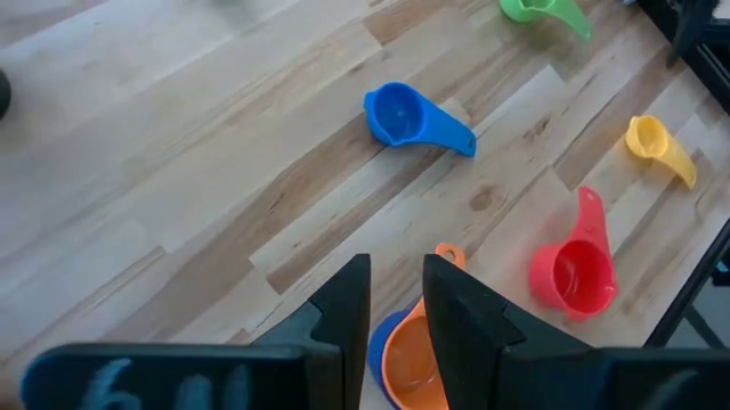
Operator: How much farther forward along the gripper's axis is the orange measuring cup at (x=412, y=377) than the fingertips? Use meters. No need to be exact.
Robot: 0.17
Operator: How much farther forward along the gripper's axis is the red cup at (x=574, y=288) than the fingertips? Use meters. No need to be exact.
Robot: 0.25
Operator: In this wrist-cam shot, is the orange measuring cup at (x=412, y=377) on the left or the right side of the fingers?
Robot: right
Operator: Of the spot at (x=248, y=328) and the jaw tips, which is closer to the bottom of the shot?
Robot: the spot at (x=248, y=328)
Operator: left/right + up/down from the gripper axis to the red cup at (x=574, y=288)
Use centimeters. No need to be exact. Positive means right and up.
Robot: 21, -16
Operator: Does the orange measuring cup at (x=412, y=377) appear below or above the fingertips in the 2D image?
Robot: below
